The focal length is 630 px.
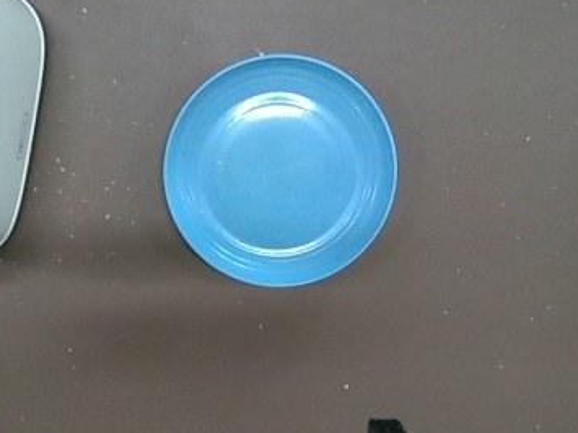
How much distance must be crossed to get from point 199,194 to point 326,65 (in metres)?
0.153

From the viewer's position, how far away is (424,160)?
57.7cm

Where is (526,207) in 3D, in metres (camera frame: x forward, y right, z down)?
(0.598, 0.215, -0.009)

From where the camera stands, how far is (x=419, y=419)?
0.615 meters

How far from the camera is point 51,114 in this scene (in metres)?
0.523

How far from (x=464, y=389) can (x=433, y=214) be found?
0.172 metres

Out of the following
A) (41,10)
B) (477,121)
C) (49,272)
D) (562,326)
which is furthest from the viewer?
(562,326)

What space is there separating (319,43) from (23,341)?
0.373 meters

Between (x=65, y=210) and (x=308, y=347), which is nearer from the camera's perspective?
(x=65, y=210)

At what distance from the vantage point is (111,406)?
57.0 cm

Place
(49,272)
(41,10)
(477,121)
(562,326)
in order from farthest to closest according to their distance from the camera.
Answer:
(562,326)
(477,121)
(49,272)
(41,10)

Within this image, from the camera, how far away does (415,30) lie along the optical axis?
0.558 metres

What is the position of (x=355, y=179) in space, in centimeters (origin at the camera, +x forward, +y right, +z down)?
(55.7, 5.7, -3.2)

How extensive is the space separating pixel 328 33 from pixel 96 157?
22.8 cm

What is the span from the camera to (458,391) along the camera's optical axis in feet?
2.023

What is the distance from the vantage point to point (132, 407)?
1.882 ft

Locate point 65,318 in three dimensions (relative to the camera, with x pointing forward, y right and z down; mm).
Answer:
(552, -200, 91)

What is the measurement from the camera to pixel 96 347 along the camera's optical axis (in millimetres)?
560

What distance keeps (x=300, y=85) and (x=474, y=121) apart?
0.534 feet

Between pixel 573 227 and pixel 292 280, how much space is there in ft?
0.877

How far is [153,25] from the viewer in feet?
1.720

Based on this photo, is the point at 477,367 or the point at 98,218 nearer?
the point at 98,218
